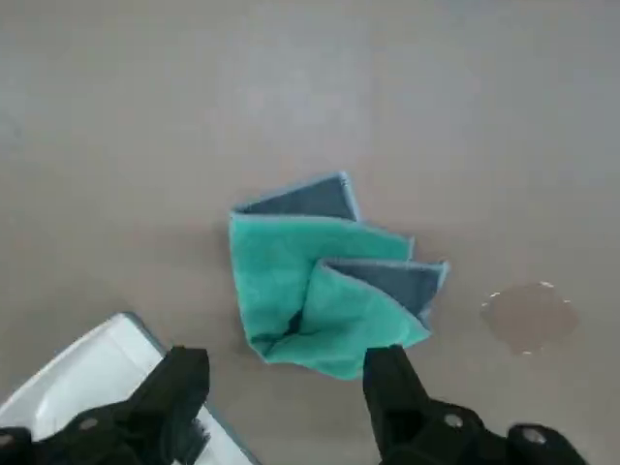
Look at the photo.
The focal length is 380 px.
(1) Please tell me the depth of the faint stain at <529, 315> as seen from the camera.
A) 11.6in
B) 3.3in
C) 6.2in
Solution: A
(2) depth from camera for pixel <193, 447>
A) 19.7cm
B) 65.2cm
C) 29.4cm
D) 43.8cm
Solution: C
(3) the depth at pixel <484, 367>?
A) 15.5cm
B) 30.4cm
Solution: B
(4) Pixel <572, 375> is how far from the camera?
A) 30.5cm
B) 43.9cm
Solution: A
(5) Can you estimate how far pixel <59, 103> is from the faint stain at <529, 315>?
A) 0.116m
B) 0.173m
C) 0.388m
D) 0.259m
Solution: C
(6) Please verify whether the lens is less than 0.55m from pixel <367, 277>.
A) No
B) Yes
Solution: B
